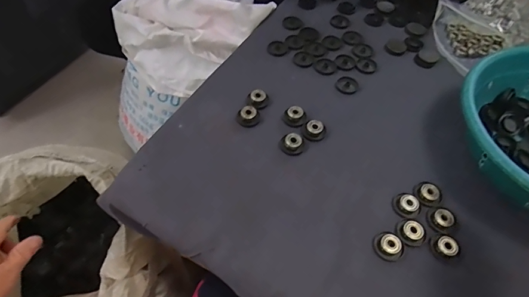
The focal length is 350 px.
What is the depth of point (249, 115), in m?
0.48
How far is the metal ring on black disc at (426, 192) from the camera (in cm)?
42.7
